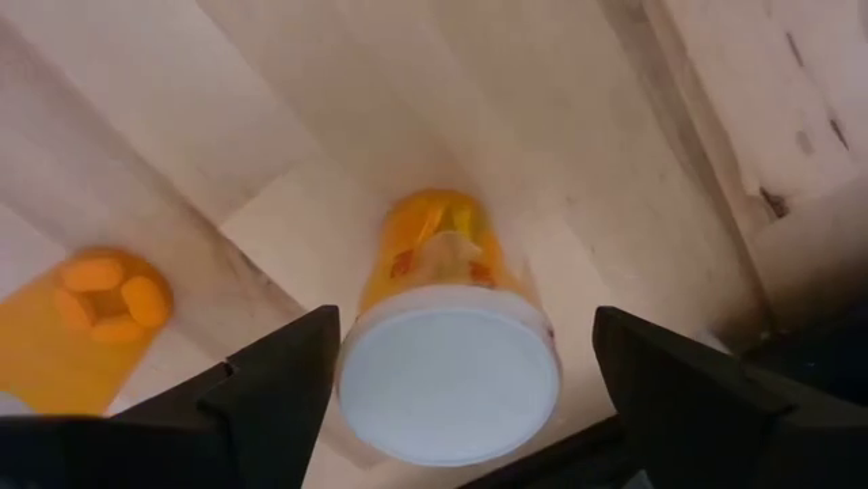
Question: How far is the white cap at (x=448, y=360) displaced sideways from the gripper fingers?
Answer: Measured sideways from the fingers, the position of the white cap at (x=448, y=360) is 0.7cm left.

